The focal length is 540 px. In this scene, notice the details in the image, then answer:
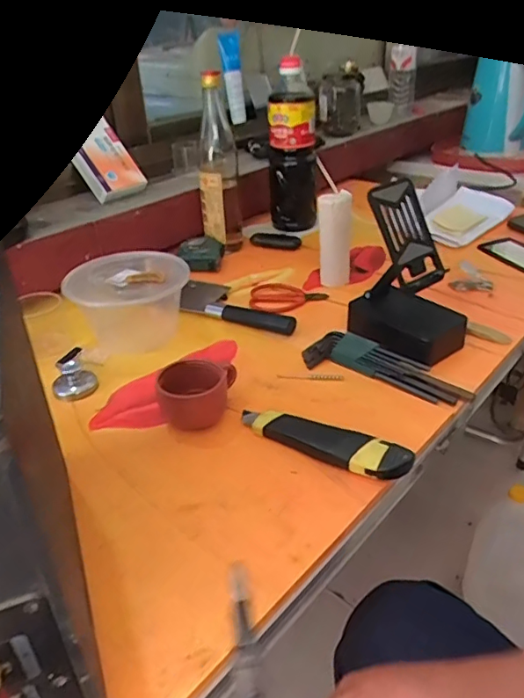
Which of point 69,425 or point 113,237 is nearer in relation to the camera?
point 69,425

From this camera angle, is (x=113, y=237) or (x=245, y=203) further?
(x=245, y=203)

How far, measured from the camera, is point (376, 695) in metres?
0.224

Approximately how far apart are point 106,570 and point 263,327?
356 millimetres

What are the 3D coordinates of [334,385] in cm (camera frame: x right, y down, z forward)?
(7.6, 3.8, 57.2)

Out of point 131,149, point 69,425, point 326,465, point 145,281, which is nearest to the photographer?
point 326,465

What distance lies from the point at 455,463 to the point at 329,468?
0.763 meters

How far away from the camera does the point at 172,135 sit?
99.5 centimetres

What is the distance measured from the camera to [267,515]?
424 mm

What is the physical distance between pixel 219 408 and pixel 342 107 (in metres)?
0.873

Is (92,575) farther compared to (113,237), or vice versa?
(113,237)

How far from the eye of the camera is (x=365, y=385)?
566mm

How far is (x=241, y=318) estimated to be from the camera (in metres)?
0.684

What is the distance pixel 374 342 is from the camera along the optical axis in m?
0.597

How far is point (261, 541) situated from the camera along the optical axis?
15.90 inches

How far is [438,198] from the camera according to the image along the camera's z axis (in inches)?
41.93

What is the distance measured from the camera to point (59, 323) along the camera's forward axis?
25.97 inches

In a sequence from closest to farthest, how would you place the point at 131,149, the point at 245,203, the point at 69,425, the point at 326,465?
the point at 326,465
the point at 69,425
the point at 131,149
the point at 245,203

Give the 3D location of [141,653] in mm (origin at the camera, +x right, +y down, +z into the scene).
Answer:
(-74, 187, 332)

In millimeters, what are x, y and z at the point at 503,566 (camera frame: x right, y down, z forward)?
(349, 315, 786)

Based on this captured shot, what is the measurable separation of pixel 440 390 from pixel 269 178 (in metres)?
0.535

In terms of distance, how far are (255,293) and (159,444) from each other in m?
0.310

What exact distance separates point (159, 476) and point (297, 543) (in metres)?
0.132
